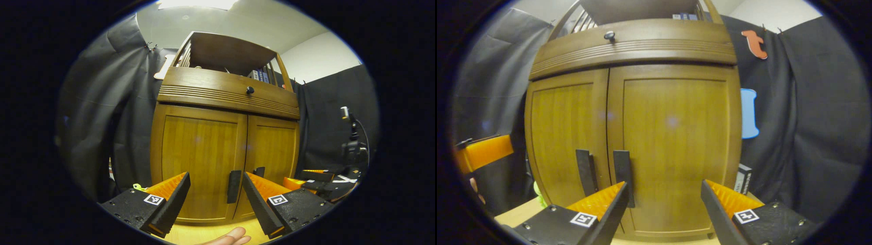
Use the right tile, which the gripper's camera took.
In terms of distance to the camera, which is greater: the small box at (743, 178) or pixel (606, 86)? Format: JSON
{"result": "small box at (743, 178)"}
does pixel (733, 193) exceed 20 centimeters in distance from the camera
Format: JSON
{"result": false}
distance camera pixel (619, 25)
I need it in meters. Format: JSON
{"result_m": 0.28}
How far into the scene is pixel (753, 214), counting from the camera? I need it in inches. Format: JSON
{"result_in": 2}
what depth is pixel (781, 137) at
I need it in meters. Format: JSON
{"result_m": 0.59}
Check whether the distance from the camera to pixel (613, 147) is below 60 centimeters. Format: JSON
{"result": true}
